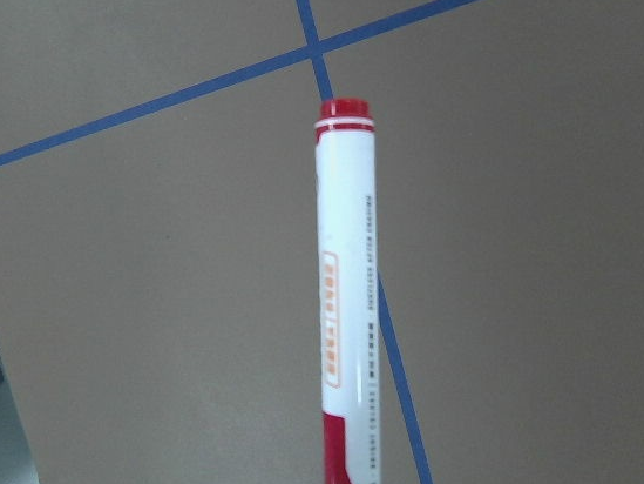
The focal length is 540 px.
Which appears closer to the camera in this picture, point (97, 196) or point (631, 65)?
point (631, 65)

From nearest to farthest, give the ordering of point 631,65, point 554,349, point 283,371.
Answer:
point 631,65 → point 554,349 → point 283,371

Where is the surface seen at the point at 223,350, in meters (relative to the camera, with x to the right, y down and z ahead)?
(-0.090, 0.099, 0.495)

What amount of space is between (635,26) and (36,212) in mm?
525

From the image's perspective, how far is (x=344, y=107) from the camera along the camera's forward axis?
0.128 meters

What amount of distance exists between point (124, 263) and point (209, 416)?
6.42 inches

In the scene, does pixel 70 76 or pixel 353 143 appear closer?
pixel 353 143

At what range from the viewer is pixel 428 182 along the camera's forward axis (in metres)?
0.427

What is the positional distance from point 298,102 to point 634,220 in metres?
0.267

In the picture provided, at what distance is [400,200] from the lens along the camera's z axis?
43.5 cm

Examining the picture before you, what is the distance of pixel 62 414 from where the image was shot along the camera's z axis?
0.552 metres

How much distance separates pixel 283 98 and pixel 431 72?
0.119 metres

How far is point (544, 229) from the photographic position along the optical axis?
0.413 meters

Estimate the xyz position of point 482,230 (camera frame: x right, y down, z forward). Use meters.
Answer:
(0.124, -0.009, 0.423)

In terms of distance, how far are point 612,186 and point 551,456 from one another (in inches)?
8.56

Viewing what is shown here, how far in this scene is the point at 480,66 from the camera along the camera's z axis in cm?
40.4

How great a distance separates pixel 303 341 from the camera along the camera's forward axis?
47.5cm

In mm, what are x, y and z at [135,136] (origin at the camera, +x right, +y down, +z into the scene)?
(-166, -94, 481)

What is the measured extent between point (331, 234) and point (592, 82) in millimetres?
340

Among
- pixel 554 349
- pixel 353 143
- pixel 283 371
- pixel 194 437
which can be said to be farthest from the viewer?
pixel 194 437

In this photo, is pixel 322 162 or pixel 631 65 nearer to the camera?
pixel 322 162

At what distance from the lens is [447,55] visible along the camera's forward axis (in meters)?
0.408

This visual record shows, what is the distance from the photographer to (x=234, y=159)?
462 mm
